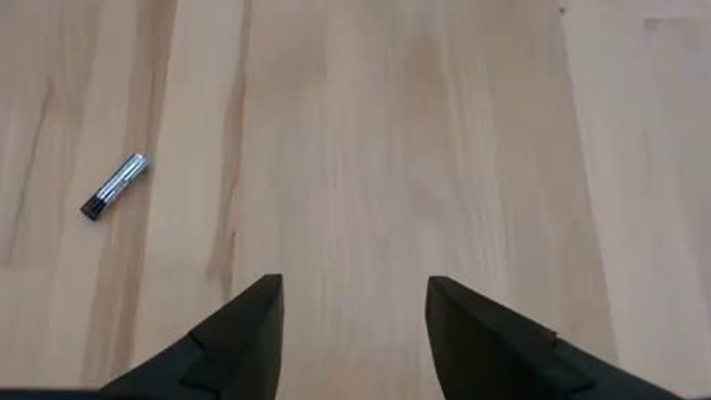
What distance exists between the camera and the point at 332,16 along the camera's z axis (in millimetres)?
292

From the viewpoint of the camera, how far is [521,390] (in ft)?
0.23

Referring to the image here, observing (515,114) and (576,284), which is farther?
(515,114)

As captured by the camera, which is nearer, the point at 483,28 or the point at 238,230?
the point at 238,230

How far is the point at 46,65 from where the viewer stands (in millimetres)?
273

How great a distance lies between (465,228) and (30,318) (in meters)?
0.23

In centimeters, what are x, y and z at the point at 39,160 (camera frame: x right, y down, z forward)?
(-17.9, -2.3, 25.4)

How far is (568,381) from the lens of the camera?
63 mm

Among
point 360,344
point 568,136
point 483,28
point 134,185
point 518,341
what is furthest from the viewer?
point 483,28

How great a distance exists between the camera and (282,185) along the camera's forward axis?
255 mm

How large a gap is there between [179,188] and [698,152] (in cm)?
28.1

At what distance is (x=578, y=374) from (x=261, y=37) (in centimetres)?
26.6

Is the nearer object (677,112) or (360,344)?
(360,344)

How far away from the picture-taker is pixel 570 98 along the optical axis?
27.9 cm

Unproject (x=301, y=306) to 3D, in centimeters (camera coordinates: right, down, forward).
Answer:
(-2.7, 5.3, 23.5)

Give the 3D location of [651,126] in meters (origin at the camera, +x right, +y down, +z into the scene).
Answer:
(0.162, -0.040, 0.276)

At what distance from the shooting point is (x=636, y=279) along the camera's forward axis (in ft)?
0.81

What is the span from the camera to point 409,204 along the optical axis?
0.26 metres

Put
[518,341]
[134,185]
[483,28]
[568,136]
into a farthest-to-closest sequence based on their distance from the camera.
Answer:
[483,28] > [568,136] > [134,185] > [518,341]

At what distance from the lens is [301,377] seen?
0.22 m

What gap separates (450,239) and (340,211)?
5.9 cm

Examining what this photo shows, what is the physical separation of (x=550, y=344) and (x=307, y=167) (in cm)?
19.7

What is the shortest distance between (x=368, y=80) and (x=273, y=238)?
0.350ft
